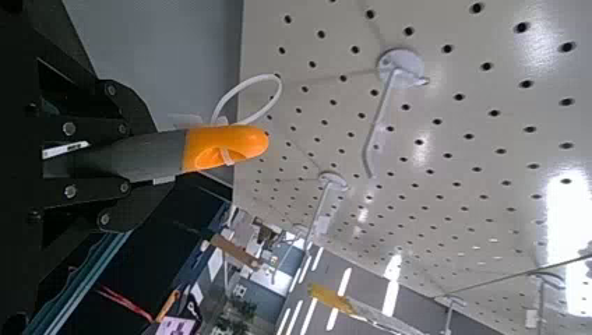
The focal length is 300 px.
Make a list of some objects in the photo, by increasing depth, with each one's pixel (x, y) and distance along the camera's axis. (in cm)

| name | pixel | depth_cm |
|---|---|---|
| white pegboard hook | [400, 69] | 22.5 |
| white pegboard | [485, 168] | 26.9 |
| white pegboard hook | [548, 279] | 35.8 |
| white pegboard hook | [331, 180] | 37.3 |

